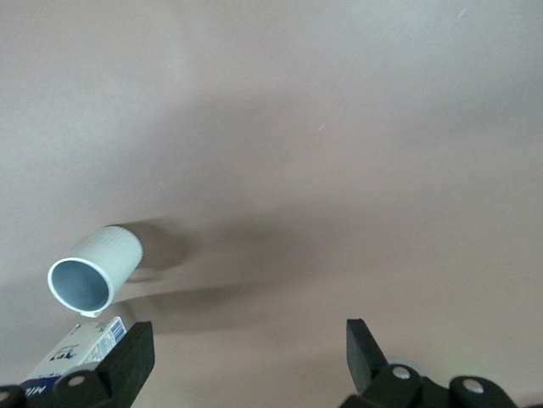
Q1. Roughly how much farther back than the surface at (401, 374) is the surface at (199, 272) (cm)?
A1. 40.0

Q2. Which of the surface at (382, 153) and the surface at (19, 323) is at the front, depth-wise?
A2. surface at (382, 153)

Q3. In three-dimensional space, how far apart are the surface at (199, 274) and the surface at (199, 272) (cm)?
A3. 0.3

